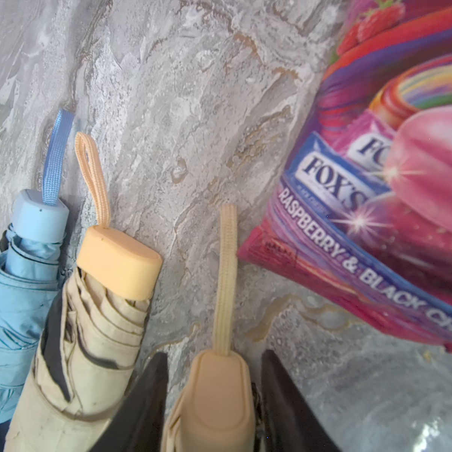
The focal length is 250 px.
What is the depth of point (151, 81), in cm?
16.7
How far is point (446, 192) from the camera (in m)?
0.066
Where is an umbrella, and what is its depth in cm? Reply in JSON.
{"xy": [83, 364], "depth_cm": 13.1}
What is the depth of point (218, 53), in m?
0.145
